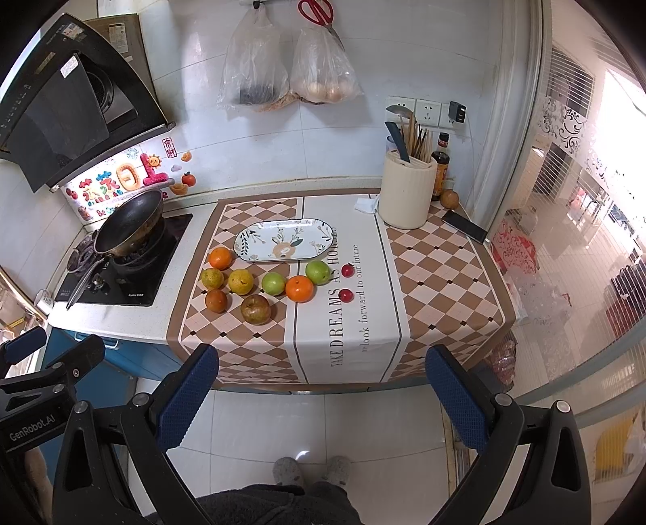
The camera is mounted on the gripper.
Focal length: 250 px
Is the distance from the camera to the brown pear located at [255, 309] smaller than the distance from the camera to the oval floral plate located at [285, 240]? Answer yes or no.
yes
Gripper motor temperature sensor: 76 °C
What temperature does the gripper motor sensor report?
76 °C
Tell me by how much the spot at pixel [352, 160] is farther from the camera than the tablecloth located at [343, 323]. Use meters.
By about 0.242 metres.
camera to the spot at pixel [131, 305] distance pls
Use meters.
Roughly 0.594 metres.
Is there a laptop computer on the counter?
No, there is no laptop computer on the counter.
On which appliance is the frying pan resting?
On the black stove.
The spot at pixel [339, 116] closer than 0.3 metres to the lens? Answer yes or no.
no
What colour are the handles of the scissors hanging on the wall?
The handles of the scissors are red.
